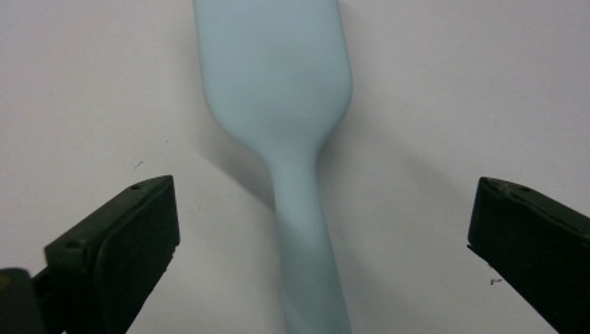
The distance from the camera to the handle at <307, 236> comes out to 13 centimetres.
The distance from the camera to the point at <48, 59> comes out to 18 centimetres.
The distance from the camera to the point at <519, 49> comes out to 18 centimetres.
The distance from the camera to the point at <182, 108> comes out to 17 centimetres.
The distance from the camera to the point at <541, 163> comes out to 17 centimetres.
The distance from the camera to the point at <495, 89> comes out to 18 centimetres.
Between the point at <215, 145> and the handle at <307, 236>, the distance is 8 centimetres.
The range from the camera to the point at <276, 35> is 14 centimetres.
